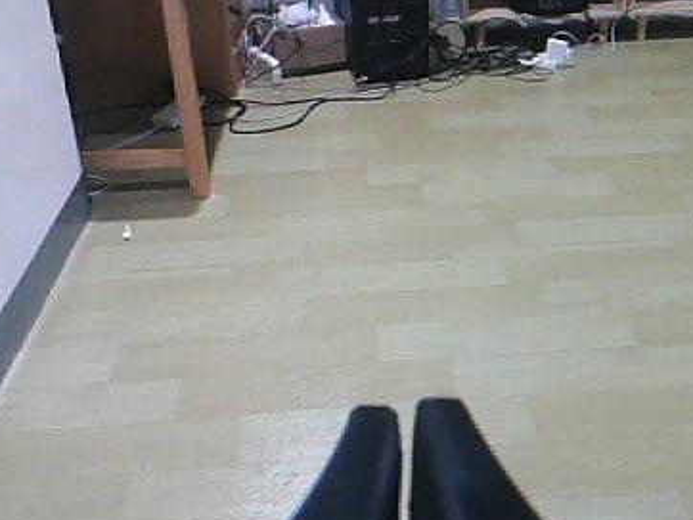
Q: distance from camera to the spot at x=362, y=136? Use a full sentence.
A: From where the picture was taken, the spot at x=362, y=136 is about 267.3 cm away.
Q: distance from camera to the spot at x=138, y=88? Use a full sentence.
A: From where the picture was taken, the spot at x=138, y=88 is about 298.7 cm away.
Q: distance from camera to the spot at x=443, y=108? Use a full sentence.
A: From where the picture was taken, the spot at x=443, y=108 is about 283.5 cm away.
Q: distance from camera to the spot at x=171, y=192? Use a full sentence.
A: From where the picture was taken, the spot at x=171, y=192 is about 239.7 cm away.
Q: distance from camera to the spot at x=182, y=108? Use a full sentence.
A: From where the picture was taken, the spot at x=182, y=108 is about 223.3 cm away.
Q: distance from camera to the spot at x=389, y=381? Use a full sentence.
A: From where the picture was taken, the spot at x=389, y=381 is about 164.6 cm away.
